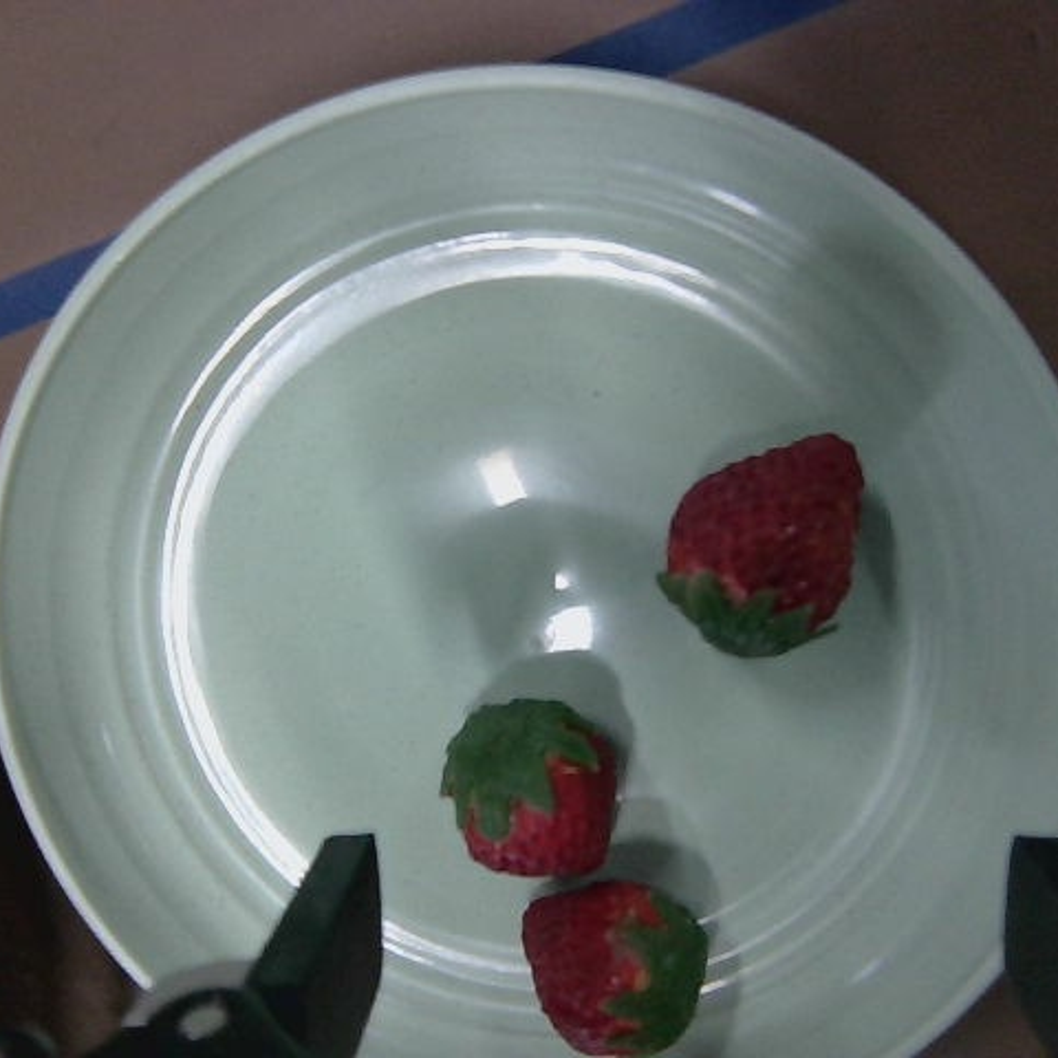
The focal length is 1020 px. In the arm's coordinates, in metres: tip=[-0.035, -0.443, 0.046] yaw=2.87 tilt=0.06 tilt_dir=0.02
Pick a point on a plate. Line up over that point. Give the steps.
Plate: pixel (366, 419)
Where the gripper would land: (663, 791)
Error right in the picture ~ -0.054 m
Error up in the picture ~ 0.075 m
Picture right, in the arm's axes = (cos(yaw), sin(yaw)) = (cos(2.87), sin(2.87)) = (-0.963, 0.268)
Picture up, in the arm's axes = (-sin(yaw), cos(yaw)) = (-0.268, -0.963)
Move = error right * picture right + error up * picture up = -0.054 * (-0.963, 0.268) + 0.075 * (-0.268, -0.963) = (0.032, -0.087) m
New position = tip + move = (-0.035, -0.443) + (0.032, -0.087) = (-0.003, -0.530) m
Length of the move = sqrt(0.032**2 + (-0.087)**2) = 0.093 m
Lined up before the move (within 0.02 m)? 0.093 >= 0.02, so no
